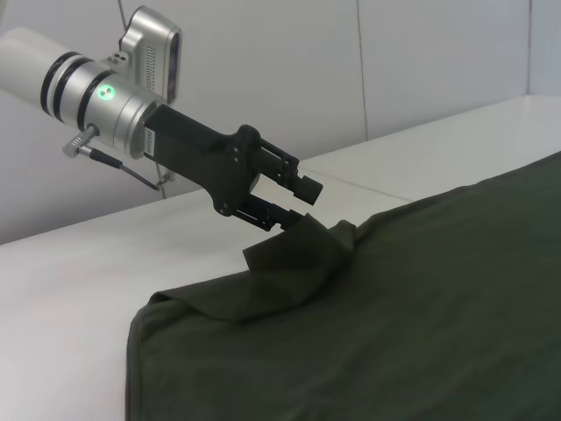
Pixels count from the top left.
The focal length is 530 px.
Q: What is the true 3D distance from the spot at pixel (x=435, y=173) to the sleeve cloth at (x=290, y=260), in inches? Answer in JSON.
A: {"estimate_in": 13.2}
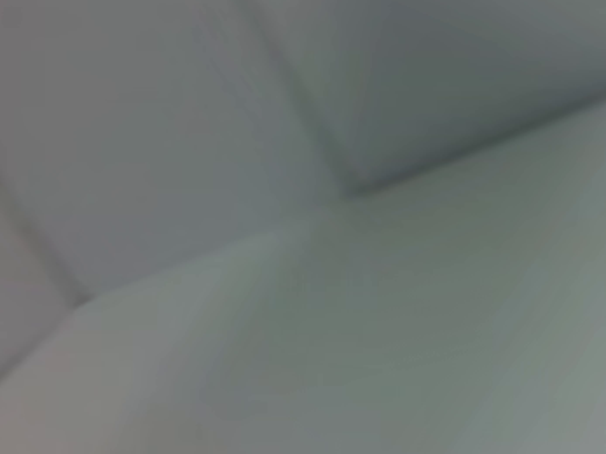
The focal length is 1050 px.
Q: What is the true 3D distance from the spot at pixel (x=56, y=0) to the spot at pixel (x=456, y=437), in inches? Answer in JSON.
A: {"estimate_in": 28.9}
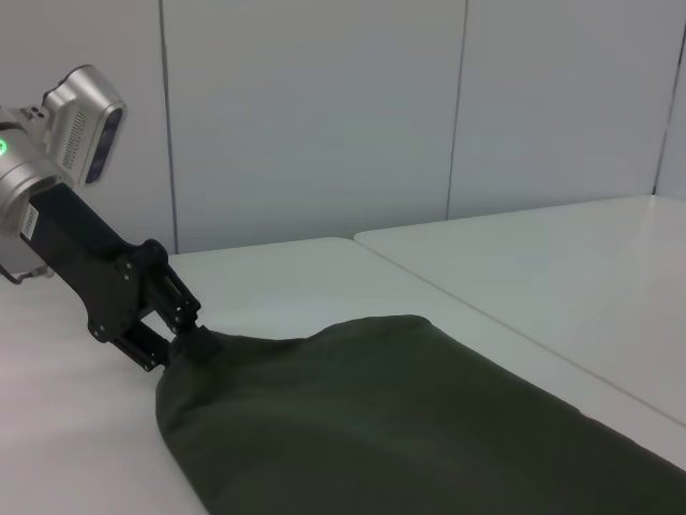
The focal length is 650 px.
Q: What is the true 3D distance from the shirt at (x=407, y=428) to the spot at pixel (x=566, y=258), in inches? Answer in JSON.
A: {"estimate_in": 17.0}
